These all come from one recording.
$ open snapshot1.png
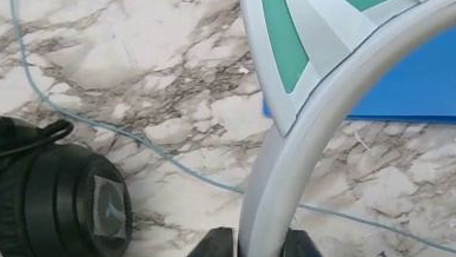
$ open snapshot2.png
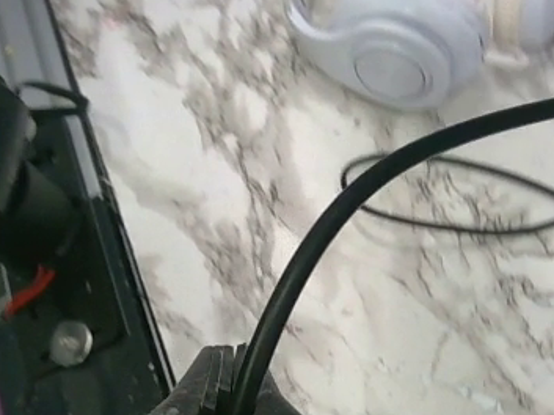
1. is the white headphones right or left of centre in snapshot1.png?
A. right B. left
A.
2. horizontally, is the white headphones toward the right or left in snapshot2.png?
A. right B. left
A.
